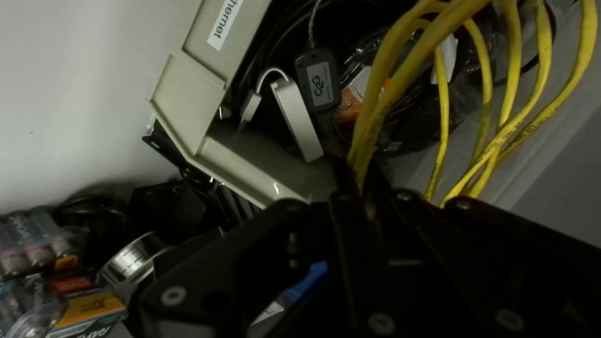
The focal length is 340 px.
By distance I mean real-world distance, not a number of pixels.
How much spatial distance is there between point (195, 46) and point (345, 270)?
8.22 inches

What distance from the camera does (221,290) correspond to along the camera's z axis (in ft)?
0.277

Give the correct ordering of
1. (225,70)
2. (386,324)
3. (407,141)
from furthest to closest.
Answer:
(407,141) > (225,70) > (386,324)

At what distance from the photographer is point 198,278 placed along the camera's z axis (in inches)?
3.39

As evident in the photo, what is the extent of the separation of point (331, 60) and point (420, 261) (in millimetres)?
216

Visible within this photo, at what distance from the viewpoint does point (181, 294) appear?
8.1 centimetres

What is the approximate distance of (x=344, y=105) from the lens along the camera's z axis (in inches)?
12.11

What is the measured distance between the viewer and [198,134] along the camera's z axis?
25.3cm

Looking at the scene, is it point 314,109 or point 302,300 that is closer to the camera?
point 302,300

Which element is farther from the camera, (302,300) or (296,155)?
(296,155)

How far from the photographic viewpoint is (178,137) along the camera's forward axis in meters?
0.261

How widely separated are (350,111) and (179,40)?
0.495 feet

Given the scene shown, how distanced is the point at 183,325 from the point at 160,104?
22.1 cm

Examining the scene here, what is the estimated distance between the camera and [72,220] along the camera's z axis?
11.93 inches

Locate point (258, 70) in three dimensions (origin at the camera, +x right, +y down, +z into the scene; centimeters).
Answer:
(-3.4, -7.9, 27.3)

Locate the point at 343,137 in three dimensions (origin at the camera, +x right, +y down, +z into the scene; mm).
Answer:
(39, -30, 318)

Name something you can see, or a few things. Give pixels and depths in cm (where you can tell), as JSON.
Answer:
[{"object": "yellow cable", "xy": [413, 61]}, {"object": "bin", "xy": [188, 99], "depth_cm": 25.1}]

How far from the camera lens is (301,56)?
272mm
